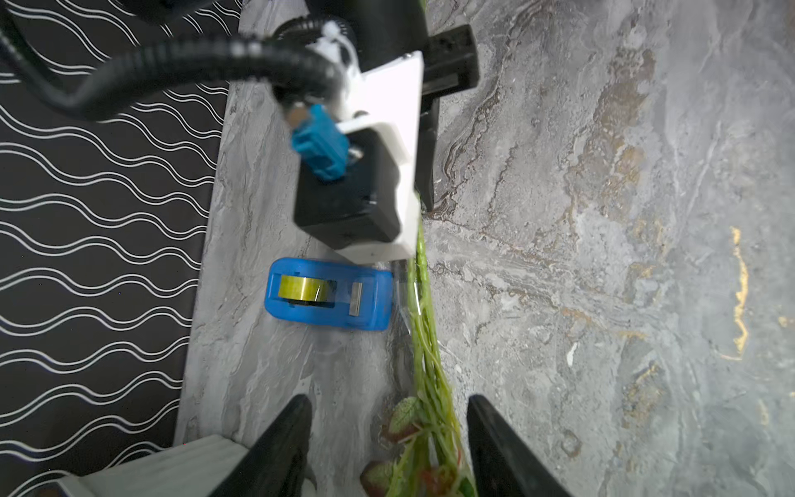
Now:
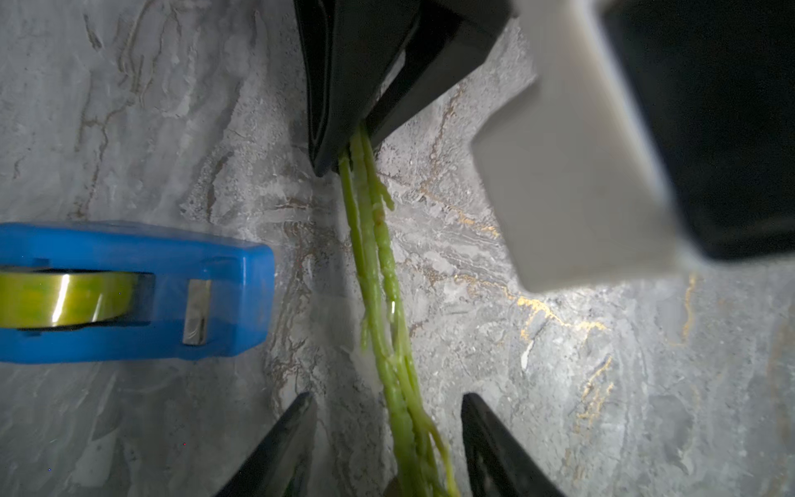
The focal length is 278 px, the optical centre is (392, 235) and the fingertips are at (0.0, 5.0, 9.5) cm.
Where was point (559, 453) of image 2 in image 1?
[610, 444]
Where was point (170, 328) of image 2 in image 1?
[343, 308]
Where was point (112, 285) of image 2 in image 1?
[321, 285]
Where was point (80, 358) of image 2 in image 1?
[306, 321]
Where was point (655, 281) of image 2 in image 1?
[698, 297]
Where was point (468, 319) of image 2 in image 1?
[521, 323]
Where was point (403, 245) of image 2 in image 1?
[471, 269]
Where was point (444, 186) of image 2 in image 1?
[498, 229]
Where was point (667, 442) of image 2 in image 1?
[734, 455]
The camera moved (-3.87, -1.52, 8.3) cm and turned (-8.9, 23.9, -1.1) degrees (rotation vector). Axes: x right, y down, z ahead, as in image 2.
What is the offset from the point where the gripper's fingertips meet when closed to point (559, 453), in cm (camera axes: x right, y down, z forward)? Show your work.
Match in image 1: (610, 444)
Lens distortion: small
Corrected for the turn = (610, 444) rotated by (8.9, -23.9, 1.1) degrees = (450, 356)
Parallax in x = 450 - 559 = -109 px
Pixels from centre = 450 - 392 = 58 px
Depth = (focal length · move right - pixels from centre · move ahead) / parallax = (278 · (-3.87) - 58 · 8.3) / (-109) = (-1075.86 - 481.4) / (-109) = -1557.26 / (-109) = 14.3 cm
Right of the camera ≈ 8.6 cm
Down from the camera ≈ 10.5 cm
From the fingertips = (right, down, depth) - fingertips = (8.6, 10.5, 14.3) - (0.0, 5.0, 9.5) = (8.6, 5.5, 4.8) cm
Between the fingers? no
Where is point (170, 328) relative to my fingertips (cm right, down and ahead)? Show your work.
Match in image 1: (343, 308)
Lens distortion: small, but non-square pixels can throw off triangulation
Depth by eye ≈ 11.8 cm
Right of the camera ≈ -9.4 cm
Down from the camera ≈ 3.7 cm
From the fingertips = (right, down, depth) - fingertips = (-9.4, 3.7, 11.8) - (0.0, 5.0, 9.5) = (-9.4, -1.3, 2.3) cm
Between the fingers? no
